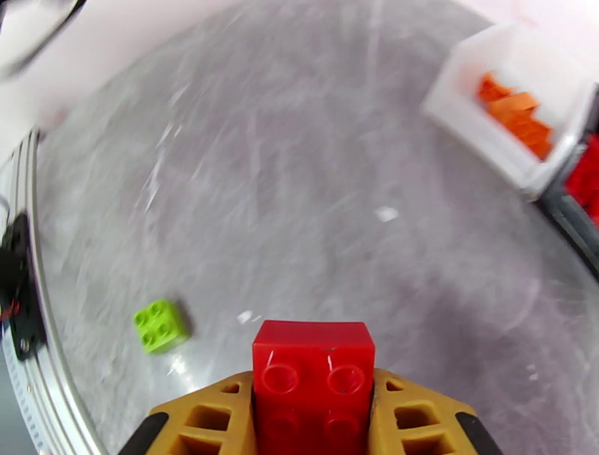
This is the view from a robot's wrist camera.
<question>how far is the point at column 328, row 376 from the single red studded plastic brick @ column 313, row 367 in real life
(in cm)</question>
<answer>0.5</answer>
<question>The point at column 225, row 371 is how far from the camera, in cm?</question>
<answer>19.8</answer>
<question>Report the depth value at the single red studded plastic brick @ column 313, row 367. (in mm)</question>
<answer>72</answer>
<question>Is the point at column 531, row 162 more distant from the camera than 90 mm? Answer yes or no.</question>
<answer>yes</answer>
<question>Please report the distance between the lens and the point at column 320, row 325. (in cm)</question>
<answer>8.9</answer>
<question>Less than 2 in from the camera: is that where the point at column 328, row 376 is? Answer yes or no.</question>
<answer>no</answer>
